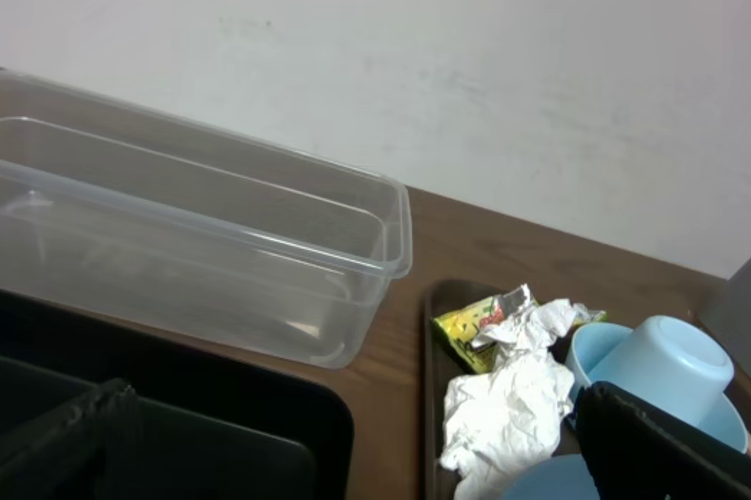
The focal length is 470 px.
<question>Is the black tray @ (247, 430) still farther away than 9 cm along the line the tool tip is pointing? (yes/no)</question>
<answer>Yes</answer>
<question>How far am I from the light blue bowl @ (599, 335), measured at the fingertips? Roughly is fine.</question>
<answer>About 31 cm</answer>
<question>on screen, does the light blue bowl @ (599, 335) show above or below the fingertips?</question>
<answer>Above</answer>
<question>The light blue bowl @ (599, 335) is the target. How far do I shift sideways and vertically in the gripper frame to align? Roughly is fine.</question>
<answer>18 cm right, 14 cm down</answer>
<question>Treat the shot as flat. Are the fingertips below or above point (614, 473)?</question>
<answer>Above</answer>
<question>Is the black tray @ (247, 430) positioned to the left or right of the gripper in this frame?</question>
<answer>Left</answer>
